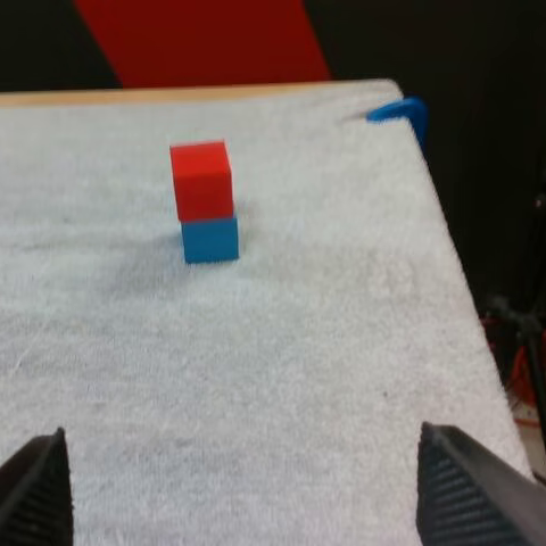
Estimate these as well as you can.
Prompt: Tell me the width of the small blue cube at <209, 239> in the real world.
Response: approximately 38 mm

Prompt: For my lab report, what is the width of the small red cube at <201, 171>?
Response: approximately 38 mm

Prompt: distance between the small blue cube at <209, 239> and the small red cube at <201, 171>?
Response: approximately 56 mm

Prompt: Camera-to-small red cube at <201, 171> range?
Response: approximately 458 mm

